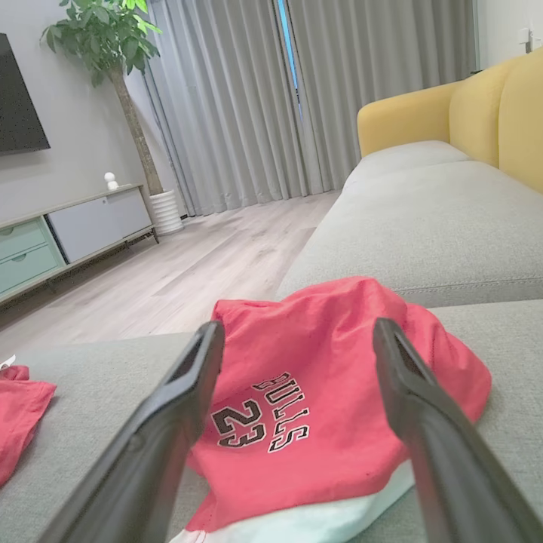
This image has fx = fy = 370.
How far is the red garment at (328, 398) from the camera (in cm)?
23.6
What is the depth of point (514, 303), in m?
0.399
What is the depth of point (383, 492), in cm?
19.7
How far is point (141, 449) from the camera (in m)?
0.080
